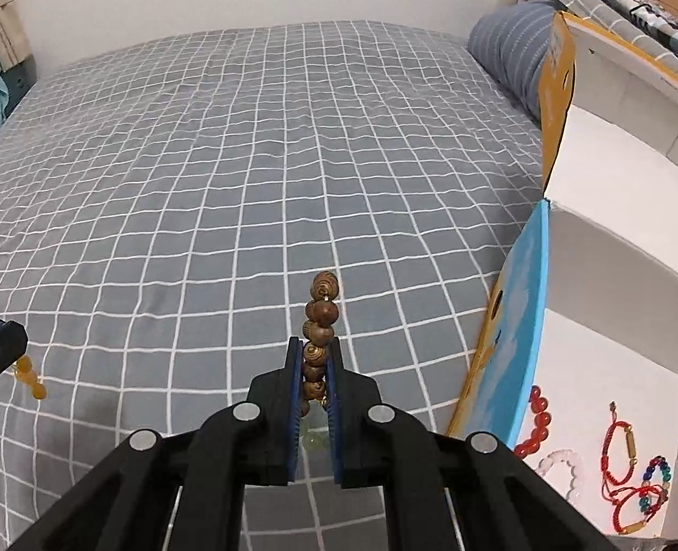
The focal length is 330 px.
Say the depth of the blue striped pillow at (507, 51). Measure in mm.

600 mm

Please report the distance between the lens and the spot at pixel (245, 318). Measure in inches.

10.7 in

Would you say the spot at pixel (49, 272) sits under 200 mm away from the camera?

no

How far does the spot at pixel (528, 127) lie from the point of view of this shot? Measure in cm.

59.4 cm

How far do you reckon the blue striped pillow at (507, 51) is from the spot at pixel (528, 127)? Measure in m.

0.222 m

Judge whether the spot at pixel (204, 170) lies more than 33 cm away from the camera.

yes

